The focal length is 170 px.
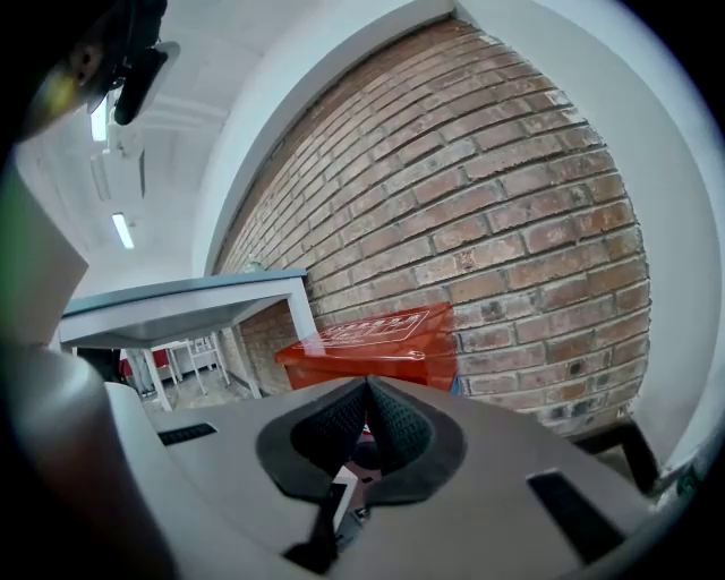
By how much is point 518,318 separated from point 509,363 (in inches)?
4.01

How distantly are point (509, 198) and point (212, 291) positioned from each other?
0.71m

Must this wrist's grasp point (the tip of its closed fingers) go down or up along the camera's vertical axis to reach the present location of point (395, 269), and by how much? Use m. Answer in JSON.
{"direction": "up", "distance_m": 0.106}

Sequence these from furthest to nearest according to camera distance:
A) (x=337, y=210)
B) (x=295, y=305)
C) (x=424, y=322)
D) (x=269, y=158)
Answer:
1. (x=269, y=158)
2. (x=295, y=305)
3. (x=337, y=210)
4. (x=424, y=322)

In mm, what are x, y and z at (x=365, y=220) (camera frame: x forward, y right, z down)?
(454, 4, -193)

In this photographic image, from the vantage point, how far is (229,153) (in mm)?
768

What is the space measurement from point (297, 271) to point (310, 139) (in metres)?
0.54

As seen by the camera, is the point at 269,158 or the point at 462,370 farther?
the point at 269,158

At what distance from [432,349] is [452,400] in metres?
0.12

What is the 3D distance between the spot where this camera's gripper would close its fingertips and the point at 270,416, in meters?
0.06

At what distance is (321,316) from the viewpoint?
61.2 cm

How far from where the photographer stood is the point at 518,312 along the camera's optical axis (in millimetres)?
276

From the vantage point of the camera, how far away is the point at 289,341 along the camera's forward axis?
76.2 cm

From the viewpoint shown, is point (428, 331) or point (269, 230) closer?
point (428, 331)

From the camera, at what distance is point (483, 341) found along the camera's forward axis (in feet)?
1.06

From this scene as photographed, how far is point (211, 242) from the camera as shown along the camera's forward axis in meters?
1.21

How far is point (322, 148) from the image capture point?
0.52m

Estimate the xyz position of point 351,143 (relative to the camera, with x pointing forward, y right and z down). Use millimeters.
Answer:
(444, -39, -466)

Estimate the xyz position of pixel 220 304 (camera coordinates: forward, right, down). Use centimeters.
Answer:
(37.2, -37.8, 3.7)

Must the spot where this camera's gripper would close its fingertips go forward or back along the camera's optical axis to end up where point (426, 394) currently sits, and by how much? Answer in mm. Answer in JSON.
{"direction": "back", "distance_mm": 26}

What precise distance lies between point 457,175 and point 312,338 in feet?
1.68

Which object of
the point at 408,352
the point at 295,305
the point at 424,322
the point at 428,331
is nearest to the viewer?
the point at 408,352

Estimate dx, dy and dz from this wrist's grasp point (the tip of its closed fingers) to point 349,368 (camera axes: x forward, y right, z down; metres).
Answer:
(0.110, -0.012, 0.052)

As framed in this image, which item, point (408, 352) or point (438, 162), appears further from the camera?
point (438, 162)

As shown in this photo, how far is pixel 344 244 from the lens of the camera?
19.88 inches

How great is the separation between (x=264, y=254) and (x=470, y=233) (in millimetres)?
916

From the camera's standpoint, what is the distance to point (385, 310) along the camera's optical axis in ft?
1.49
